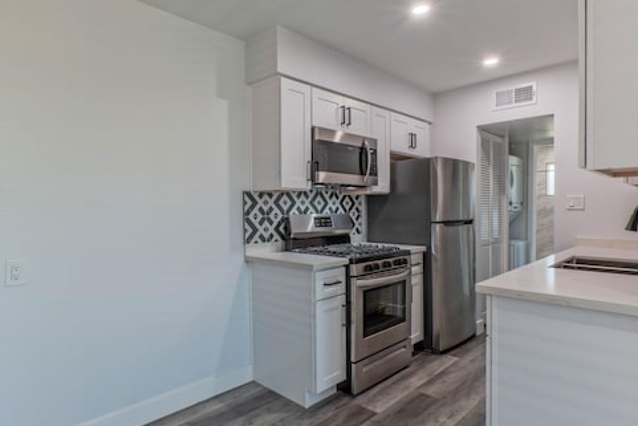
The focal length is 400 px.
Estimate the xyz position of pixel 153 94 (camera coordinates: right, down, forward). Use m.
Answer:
(-1.04, -0.74, 2.36)

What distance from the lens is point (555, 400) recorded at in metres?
1.57

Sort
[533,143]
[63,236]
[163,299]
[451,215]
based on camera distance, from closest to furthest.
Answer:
[63,236]
[163,299]
[451,215]
[533,143]

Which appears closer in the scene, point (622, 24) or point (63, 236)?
point (622, 24)

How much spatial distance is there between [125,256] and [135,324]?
41cm

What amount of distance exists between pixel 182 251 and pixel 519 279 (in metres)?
1.89

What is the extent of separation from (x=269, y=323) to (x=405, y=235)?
156cm

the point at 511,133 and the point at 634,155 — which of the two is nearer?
the point at 634,155

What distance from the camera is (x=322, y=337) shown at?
2.59 m

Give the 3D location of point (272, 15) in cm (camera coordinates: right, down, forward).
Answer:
(-31, -128, 250)

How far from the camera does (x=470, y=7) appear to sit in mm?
2478

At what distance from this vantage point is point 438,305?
3549 mm

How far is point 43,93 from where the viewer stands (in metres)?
1.91

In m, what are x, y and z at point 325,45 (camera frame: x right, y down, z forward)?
(0.04, -1.29, 3.01)

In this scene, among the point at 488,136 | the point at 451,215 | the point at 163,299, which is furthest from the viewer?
the point at 488,136

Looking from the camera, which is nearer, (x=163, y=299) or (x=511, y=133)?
(x=163, y=299)

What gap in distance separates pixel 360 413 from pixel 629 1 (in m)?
2.43

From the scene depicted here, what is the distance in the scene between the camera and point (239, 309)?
2.87m

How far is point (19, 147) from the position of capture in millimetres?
1834

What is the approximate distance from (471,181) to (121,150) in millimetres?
3077

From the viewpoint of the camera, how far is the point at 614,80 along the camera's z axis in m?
1.61

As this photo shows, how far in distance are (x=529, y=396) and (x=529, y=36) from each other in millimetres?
2488

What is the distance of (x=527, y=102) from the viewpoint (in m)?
3.80
